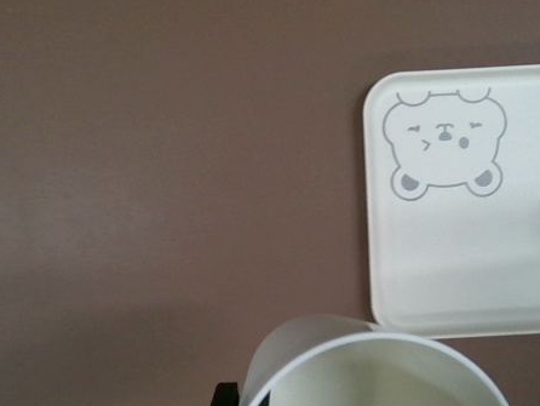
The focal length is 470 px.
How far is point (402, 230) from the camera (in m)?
0.40
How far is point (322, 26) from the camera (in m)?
0.39
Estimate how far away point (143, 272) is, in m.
0.41
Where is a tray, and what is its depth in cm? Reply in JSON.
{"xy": [501, 166], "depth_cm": 39.0}
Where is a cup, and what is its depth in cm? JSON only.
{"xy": [345, 383], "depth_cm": 19.7}
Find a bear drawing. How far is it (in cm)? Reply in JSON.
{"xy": [444, 136], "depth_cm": 39.0}
